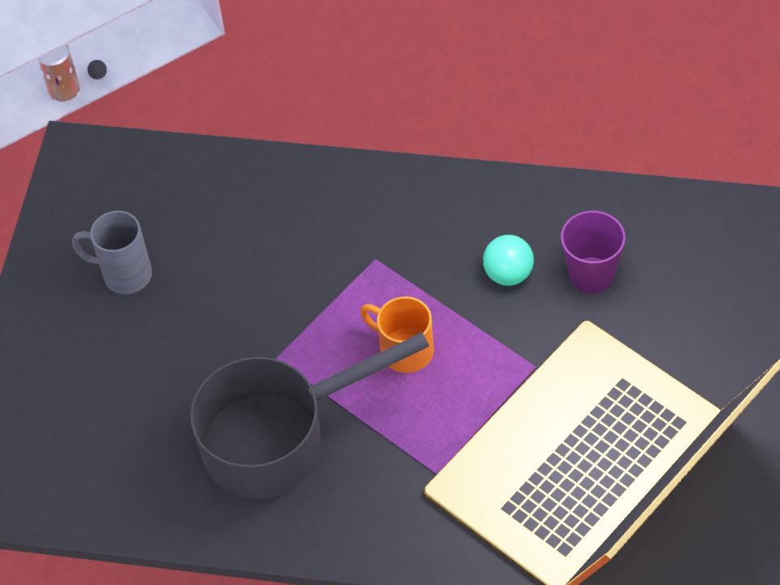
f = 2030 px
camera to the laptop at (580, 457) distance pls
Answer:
274 centimeters
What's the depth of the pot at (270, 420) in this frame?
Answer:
281 centimeters
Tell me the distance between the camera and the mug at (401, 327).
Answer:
287 centimeters
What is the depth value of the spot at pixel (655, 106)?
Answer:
400 centimeters
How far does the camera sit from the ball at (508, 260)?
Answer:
286 centimeters
